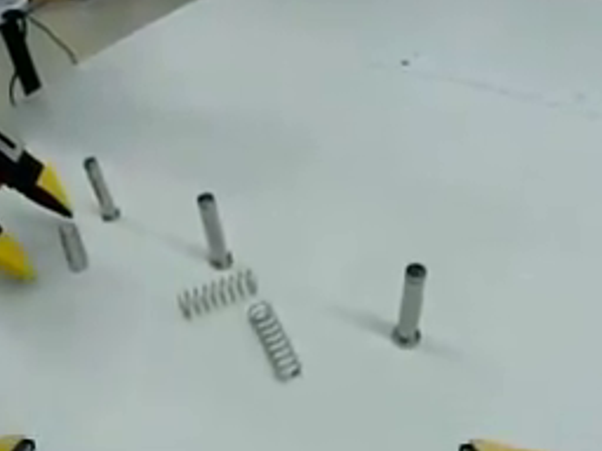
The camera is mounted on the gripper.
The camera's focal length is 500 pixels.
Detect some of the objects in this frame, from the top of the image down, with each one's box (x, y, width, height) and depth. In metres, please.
- metal cylindrical pin: [198, 193, 35, 77], 0.345 m
- metal cylindrical pin: [59, 221, 30, 51], 0.376 m
- metal cylindrical pin: [393, 263, 33, 85], 0.274 m
- metal spring: [179, 268, 77, 51], 0.336 m
- metal spring: [247, 301, 54, 80], 0.285 m

